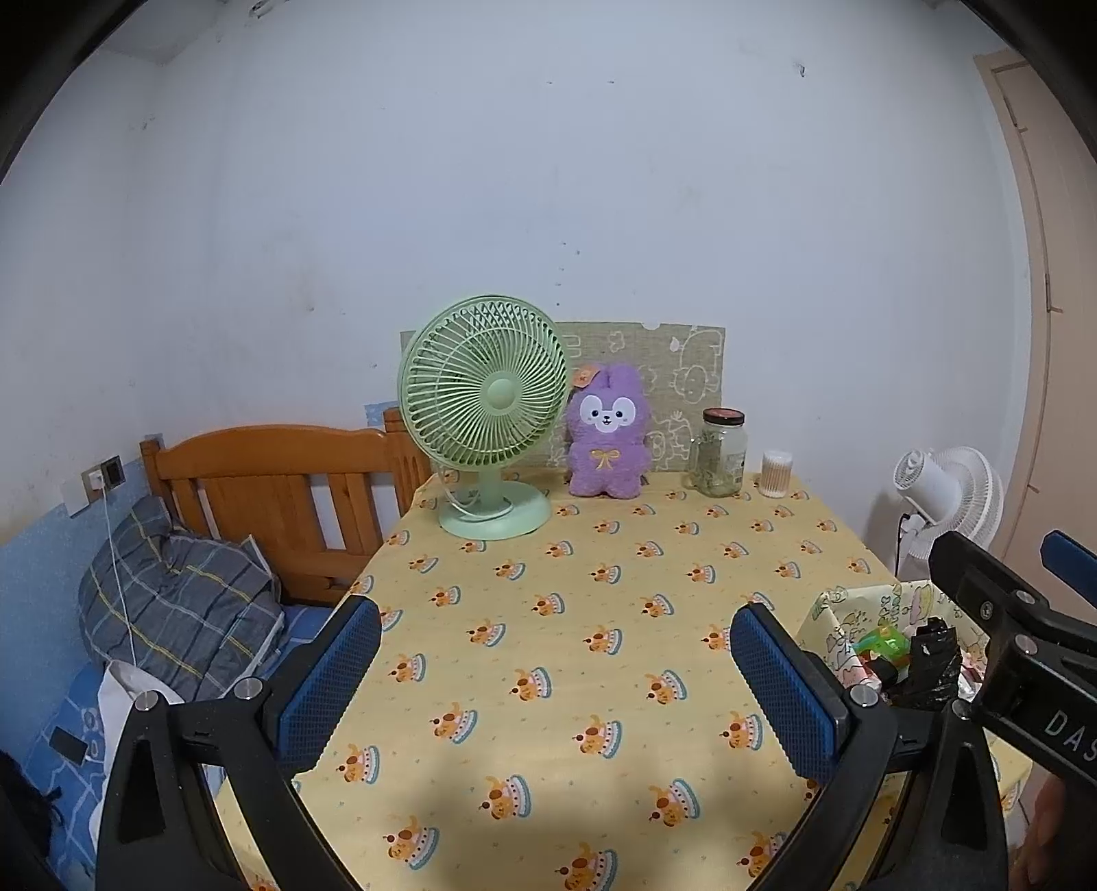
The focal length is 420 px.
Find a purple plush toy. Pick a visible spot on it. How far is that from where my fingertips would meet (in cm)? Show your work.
Where the fingertips would meet: pixel (552, 589), depth ≈ 13.1 cm
Purple plush toy: pixel (607, 412), depth ≈ 67.7 cm
Forward = object depth − fingertip depth = 67.7 − 13.1 = 54.6 cm
Right of the fingertips ≈ 8.9 cm
Down from the fingertips ≈ -14.2 cm
Straight-line distance = √(forward² + right² + down²) = √(54.6² + 8.9² + (-14.2)²) = 57.1 cm
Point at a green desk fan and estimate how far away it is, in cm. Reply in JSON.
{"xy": [485, 384], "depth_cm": 46.1}
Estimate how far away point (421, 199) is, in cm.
61.6
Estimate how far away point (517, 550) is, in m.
0.557
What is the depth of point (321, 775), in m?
0.231
